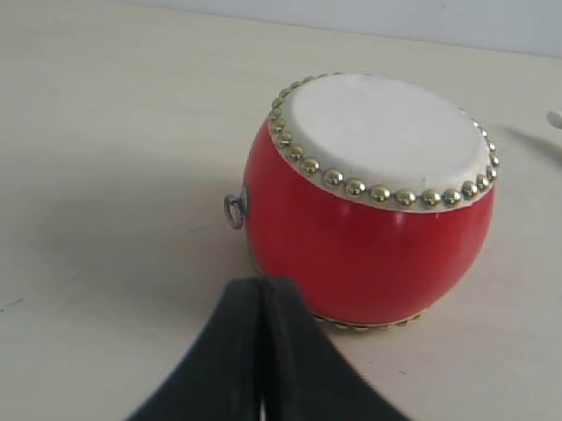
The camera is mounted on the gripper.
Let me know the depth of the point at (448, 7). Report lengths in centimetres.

I'd say 65 centimetres.

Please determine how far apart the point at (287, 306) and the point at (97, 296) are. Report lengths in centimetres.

It's about 25 centimetres.

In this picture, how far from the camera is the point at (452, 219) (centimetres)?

Estimated at 28 centimetres.

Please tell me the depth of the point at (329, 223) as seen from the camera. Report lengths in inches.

The camera is 11 inches from the point at (329, 223).

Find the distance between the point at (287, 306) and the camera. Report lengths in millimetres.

About 103 millimetres.

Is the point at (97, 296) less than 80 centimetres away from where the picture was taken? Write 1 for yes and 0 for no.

1

